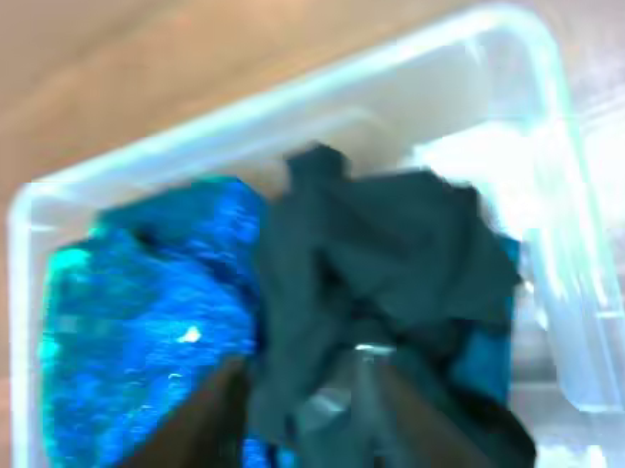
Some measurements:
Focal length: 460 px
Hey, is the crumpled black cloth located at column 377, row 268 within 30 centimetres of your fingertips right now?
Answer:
Yes.
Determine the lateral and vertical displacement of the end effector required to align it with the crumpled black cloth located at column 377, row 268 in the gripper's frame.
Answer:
Right: 3.7 centimetres / down: 5.2 centimetres.
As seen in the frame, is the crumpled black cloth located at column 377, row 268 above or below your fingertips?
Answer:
Above.
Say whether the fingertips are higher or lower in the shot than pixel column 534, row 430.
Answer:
Higher.
